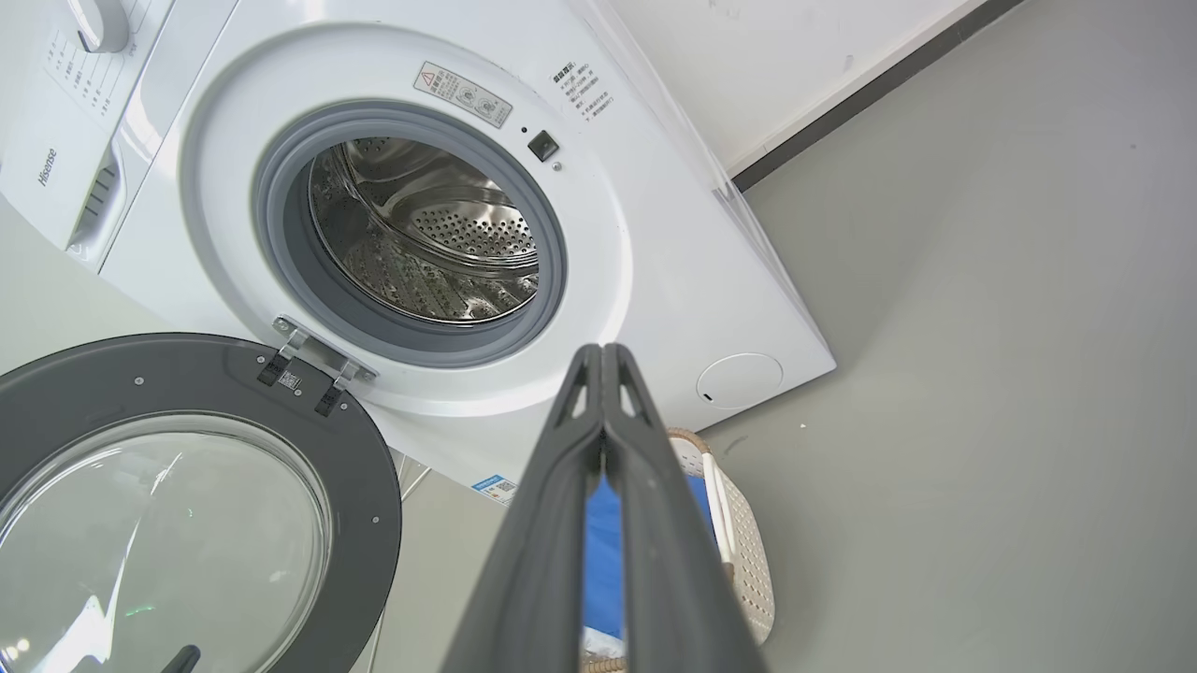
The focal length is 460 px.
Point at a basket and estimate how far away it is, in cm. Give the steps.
Pixel: (729, 508)
Opposite edges: (692, 432), (773, 623)
Size in pixels = √((773 − 692)² + (623 − 432)²) = 207 px
Real size ≈ 22.0 cm
Depth = focal length × real size / size in pixels = 460 × 22.0 / 207 = 48.9 cm
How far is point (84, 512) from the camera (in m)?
0.432
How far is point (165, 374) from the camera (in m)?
0.487
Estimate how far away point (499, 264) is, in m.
0.966
